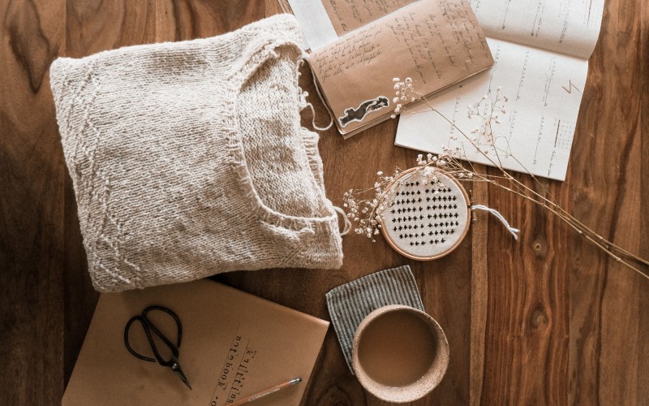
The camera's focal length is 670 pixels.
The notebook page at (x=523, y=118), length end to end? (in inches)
8 inches
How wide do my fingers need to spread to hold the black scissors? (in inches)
2 inches
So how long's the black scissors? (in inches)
4 inches
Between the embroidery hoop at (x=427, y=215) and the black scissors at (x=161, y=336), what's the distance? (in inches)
12 inches
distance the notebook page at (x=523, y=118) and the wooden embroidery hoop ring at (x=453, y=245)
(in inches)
6 inches
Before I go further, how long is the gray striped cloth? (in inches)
4 inches
